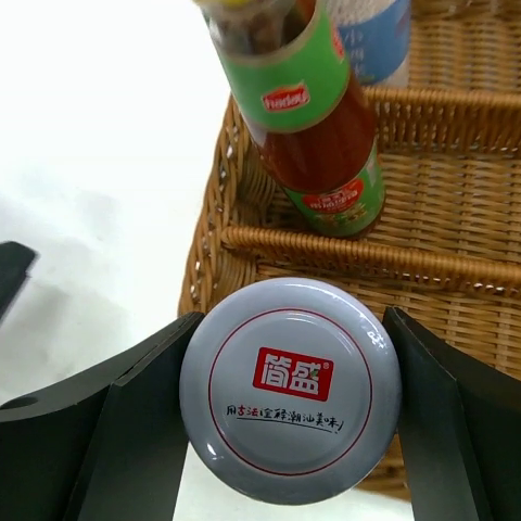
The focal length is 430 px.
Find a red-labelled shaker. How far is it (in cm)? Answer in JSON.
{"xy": [290, 390], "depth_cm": 10.4}
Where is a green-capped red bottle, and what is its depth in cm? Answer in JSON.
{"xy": [313, 119], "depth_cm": 14.3}
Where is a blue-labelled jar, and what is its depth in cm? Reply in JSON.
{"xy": [378, 38], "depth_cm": 20.5}
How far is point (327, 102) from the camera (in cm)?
13.9
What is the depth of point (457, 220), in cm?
25.2
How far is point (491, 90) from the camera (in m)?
0.263
